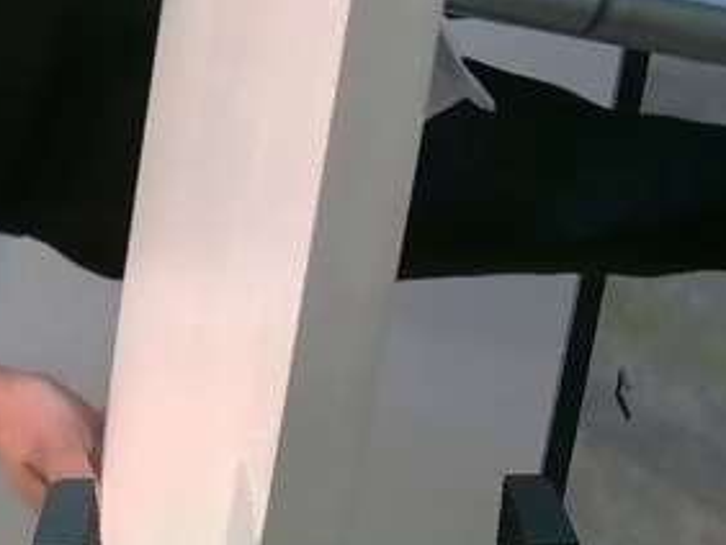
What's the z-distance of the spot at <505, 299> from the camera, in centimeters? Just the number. 152.3
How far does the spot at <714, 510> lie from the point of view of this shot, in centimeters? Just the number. 127.4
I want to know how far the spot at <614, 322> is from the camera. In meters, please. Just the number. 1.517
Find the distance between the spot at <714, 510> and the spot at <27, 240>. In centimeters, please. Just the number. 91.3
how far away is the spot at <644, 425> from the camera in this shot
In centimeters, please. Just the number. 142.3
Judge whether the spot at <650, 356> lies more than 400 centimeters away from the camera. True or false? False.
